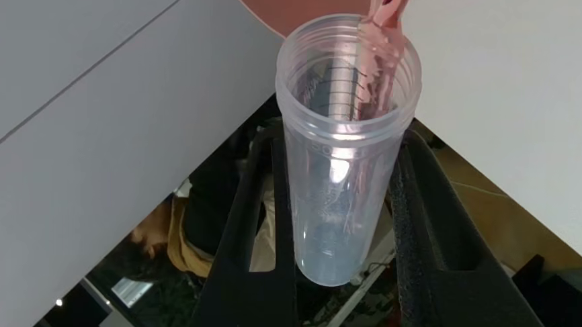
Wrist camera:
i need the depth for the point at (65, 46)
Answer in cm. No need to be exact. The point at (65, 46) sits about 36 cm away.
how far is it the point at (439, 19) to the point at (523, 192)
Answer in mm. About 172 mm.
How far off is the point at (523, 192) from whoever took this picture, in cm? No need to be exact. Roughly 36 cm from the viewpoint.
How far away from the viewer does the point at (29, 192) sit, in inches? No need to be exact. 18 in from the camera.
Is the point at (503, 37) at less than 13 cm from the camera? No.
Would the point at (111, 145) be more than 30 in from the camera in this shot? No.
